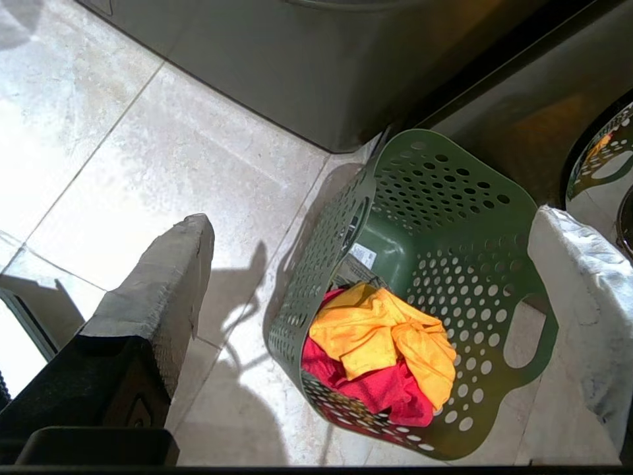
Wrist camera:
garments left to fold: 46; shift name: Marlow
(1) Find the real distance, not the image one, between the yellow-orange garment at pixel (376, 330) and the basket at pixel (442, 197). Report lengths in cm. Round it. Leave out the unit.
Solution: 25
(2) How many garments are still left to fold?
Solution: 46 garments
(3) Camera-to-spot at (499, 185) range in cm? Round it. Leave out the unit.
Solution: 59
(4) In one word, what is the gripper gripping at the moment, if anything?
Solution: Nothing
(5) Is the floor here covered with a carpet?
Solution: No, the floor is made of pale tiles.
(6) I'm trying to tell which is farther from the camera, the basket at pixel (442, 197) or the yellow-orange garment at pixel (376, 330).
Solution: basket
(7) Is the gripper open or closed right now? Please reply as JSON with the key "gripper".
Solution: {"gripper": "open"}
